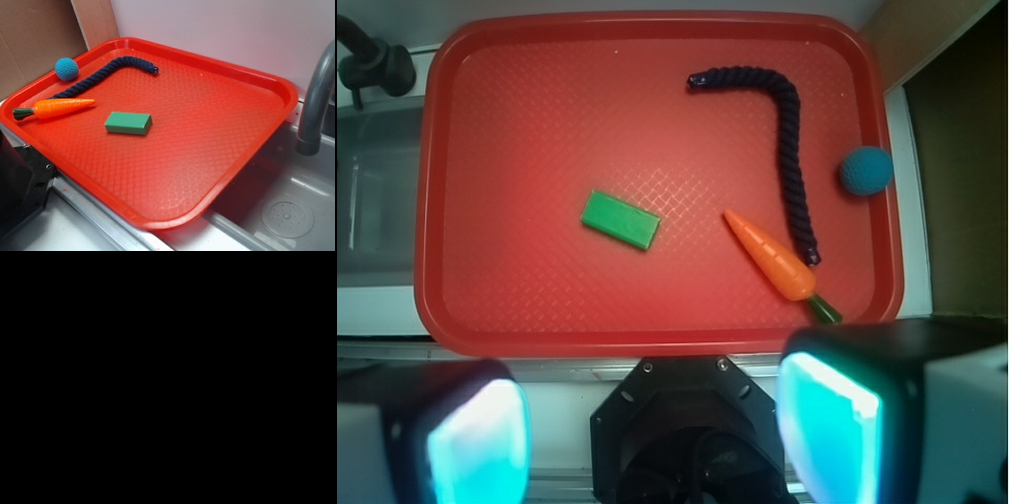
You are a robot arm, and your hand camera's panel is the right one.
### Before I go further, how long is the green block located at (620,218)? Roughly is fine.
About 6 centimeters

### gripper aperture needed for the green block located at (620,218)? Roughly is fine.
About 3 centimeters

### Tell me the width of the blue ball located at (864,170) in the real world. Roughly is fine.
About 4 centimeters

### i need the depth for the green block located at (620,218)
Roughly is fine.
About 29 centimeters

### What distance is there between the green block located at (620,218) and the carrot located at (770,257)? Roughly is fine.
About 13 centimeters

